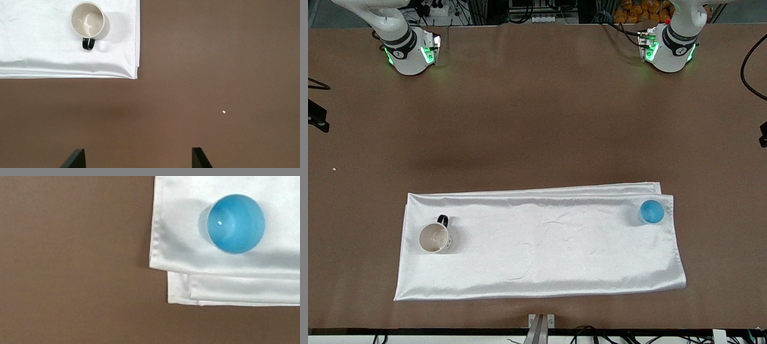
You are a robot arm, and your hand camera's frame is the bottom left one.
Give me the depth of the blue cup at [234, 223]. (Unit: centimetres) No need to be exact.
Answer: 53 cm.
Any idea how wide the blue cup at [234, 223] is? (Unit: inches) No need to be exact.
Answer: 3 in.
